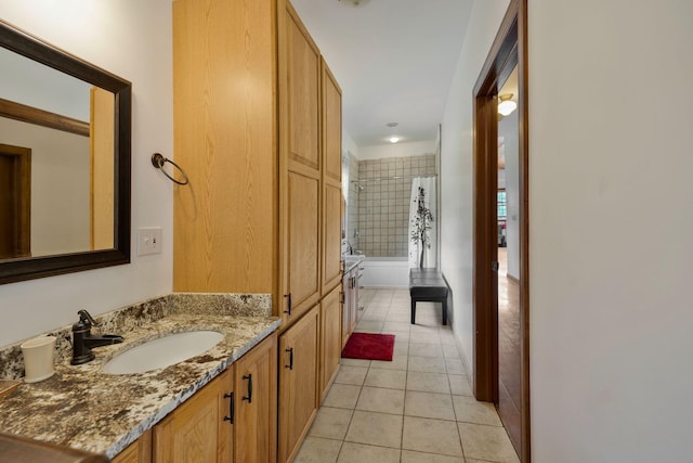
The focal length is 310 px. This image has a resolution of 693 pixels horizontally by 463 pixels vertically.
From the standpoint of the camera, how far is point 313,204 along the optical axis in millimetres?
1838

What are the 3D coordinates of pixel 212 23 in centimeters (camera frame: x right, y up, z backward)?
(-62, 96, -143)

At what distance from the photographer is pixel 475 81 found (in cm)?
219

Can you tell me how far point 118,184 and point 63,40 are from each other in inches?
19.5

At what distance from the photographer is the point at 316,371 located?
1946 mm

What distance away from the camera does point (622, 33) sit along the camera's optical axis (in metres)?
0.68

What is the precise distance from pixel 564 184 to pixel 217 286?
1419 mm

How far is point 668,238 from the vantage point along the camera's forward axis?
56 cm

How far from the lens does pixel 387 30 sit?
2.48 metres

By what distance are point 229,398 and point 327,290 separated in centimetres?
116

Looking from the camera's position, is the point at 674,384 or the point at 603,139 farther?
the point at 603,139

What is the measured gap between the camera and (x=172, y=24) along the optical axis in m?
1.48

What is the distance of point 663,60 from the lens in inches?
22.2

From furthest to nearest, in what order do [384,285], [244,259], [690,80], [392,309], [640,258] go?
[384,285]
[392,309]
[244,259]
[640,258]
[690,80]

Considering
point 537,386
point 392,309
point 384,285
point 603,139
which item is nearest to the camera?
point 603,139

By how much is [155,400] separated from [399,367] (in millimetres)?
2309

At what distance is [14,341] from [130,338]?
300mm

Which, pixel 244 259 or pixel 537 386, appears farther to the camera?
pixel 244 259

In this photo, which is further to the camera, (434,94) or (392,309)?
(392,309)

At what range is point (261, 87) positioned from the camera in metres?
1.38

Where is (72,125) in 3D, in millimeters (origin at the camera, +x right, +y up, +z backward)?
(-966, 373, -1084)

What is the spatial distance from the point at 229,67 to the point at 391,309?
3.79 meters

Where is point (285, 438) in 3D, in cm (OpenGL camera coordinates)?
(-29, -100, -148)
